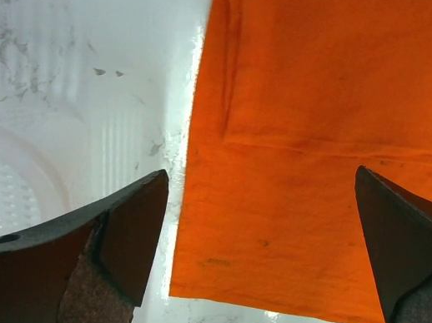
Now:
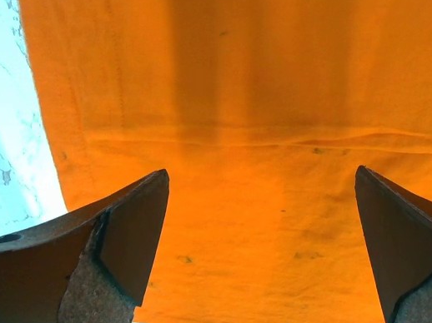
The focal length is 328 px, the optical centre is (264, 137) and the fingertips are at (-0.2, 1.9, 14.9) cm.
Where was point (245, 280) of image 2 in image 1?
[306, 263]
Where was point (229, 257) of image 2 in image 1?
[299, 243]
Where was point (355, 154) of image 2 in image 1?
[408, 167]
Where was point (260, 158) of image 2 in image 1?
[342, 166]
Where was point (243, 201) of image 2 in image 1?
[322, 197]
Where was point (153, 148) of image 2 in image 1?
[267, 152]
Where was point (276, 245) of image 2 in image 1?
[338, 234]
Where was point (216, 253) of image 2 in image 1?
[289, 239]
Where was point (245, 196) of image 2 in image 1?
[325, 193]
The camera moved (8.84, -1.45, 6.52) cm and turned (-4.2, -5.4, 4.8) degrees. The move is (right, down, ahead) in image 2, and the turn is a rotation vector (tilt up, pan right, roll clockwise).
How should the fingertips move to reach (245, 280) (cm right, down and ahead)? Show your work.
Same point in image 1: (306, 263)
Lens distortion: small
Without the rotation = (306, 263) rotated by (4.2, 5.4, -4.8) degrees = (346, 233)
Shift in x = 346 - 245 = 101 px
Pixels from centre = 346 - 264 = 82 px
Depth = (focal length * move right - pixels from centre * move ahead) / shift = (328 * 8.84 - 82 * 6.52) / 101 = (2899.52 - 534.64) / 101 = 2364.88 / 101 = 23.4 cm
Right of the camera = (x - centre x) * depth / focal length = (245 - 264) * 23.4 / 328 = -1.4 cm
Down from the camera = (y - centre y) * depth / focal length = (280 - 137) * 23.4 / 328 = 10.2 cm
From the fingertips = (right, down, depth) - fingertips = (-1.4, 10.2, 23.4) - (-0.2, 1.9, 14.9) = (-1.2, 8.3, 8.5) cm
Between the fingers? no
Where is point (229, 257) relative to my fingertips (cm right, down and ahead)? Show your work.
Same point in image 1: (299, 243)
Lens distortion: small
Without the rotation = (299, 243) rotated by (4.2, 5.4, -4.8) degrees = (337, 214)
Shift in x = 337 - 229 = 108 px
Pixels from centre = 337 - 264 = 73 px
Depth = (focal length * move right - pixels from centre * move ahead) / shift = (328 * 8.84 - 73 * 6.52) / 108 = (2899.52 - 475.96) / 108 = 2423.56 / 108 = 22.4 cm
Right of the camera = (x - centre x) * depth / focal length = (229 - 264) * 22.4 / 328 = -2.4 cm
Down from the camera = (y - centre y) * depth / focal length = (257 - 137) * 22.4 / 328 = 8.2 cm
From the fingertips = (right, down, depth) - fingertips = (-2.4, 8.2, 22.4) - (-0.2, 1.9, 14.9) = (-2.2, 6.3, 7.5) cm
Between the fingers? no
